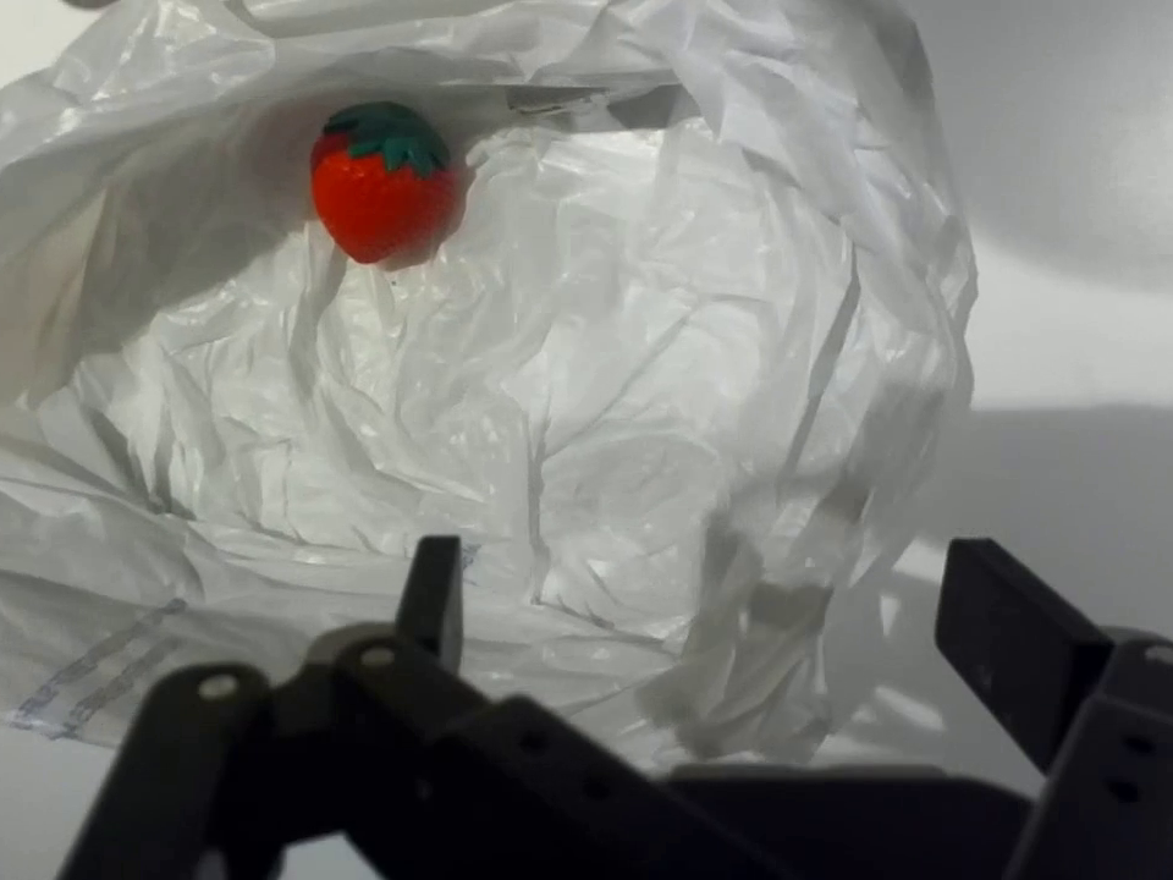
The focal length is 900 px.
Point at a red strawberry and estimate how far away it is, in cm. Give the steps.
Pixel: (381, 197)
Opposite edges: (361, 104), (401, 254)
Span in pixels = sqrt((401 - 361)^2 + (254 - 104)^2) = 155 px
Actual span: about 4.7 cm
Distance from the camera = focal length * actual span / span in pixels = 900 * 4.7 / 155 = 27.3 cm
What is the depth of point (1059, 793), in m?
0.083
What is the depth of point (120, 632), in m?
0.300
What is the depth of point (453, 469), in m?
0.323
